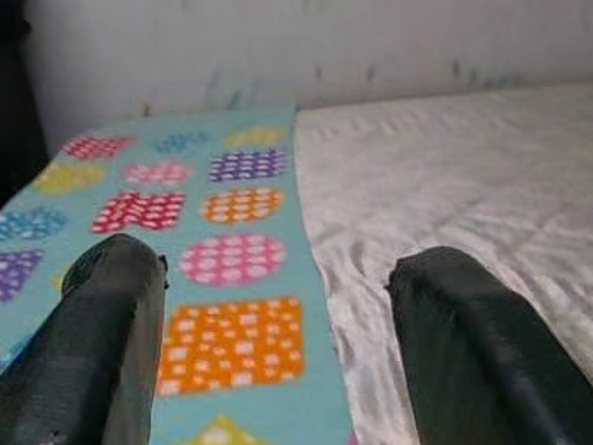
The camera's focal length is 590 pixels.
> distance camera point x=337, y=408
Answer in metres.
0.449 metres
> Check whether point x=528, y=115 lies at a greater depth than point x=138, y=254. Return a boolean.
True
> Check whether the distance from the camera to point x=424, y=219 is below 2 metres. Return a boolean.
True
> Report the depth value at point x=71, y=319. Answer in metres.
0.067 metres
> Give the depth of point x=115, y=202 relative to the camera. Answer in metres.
0.879 metres
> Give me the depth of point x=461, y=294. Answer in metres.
0.082 metres
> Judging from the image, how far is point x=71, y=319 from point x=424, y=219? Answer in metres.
0.712 metres
